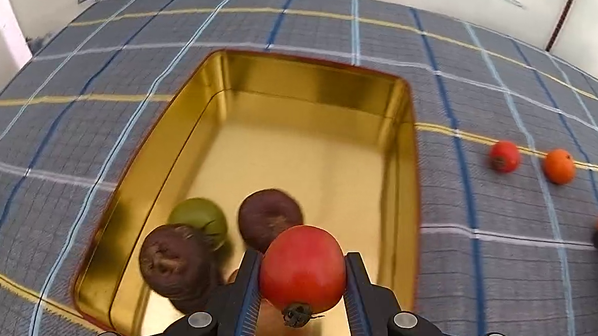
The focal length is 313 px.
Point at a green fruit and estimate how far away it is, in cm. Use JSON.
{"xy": [200, 219], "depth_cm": 17.6}
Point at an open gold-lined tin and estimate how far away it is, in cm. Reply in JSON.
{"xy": [406, 120], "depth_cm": 23.0}
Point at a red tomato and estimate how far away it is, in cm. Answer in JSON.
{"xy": [302, 274], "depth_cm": 9.8}
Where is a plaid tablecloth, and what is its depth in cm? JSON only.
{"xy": [477, 282], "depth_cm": 19.1}
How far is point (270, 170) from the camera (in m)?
0.241
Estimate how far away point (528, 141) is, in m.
0.284
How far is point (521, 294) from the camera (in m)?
0.184
